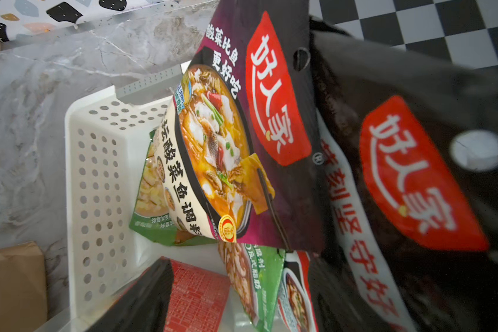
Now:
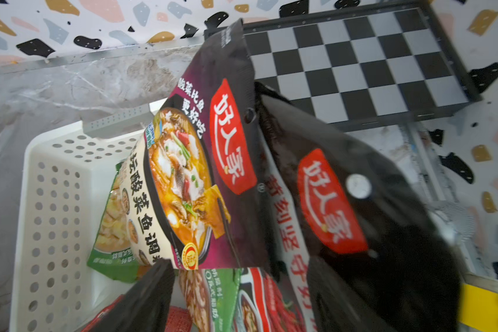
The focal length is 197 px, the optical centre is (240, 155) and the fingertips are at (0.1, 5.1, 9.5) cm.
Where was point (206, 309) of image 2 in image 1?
[247, 279]
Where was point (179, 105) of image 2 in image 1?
[209, 60]
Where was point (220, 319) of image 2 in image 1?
[263, 291]
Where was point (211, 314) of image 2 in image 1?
[253, 284]
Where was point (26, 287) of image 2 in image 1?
[78, 245]
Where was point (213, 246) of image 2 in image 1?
[253, 221]
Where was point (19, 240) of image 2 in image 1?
[68, 203]
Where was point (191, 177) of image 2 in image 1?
[225, 145]
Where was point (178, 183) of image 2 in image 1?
[211, 152]
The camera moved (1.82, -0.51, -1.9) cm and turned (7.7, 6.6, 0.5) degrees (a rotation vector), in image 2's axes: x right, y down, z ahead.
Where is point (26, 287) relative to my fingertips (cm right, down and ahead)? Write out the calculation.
In image 1: (78, 245)
Lens distortion: small
Corrected for the turn = (78, 245) rotated by (-7.7, -6.6, -0.5) degrees = (21, 295)
Shift in y = 295 − 287 = 8 px, too small to triangulate
Estimated depth ≈ 18.3 cm
Right of the camera ≈ -20.0 cm
Down from the camera ≈ 11.5 cm
From the fingertips = (right, down, depth) − fingertips = (-20.0, 11.5, 18.3) − (0.1, 5.1, 9.5) = (-20.1, 6.4, 8.8) cm
Between the fingers? no
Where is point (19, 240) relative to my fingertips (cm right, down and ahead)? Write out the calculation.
In image 1: (68, 203)
Lens distortion: small
Corrected for the turn = (68, 203) rotated by (-7.7, -6.6, -0.5) degrees = (14, 242)
Shift in x = 14 − 19 = -5 px, too small to triangulate
Estimated depth ≈ 19.0 cm
Right of the camera ≈ -21.5 cm
Down from the camera ≈ 7.7 cm
From the fingertips = (right, down, depth) − fingertips = (-21.5, 7.7, 19.0) − (0.1, 5.1, 9.5) = (-21.6, 2.6, 9.5) cm
Between the fingers? no
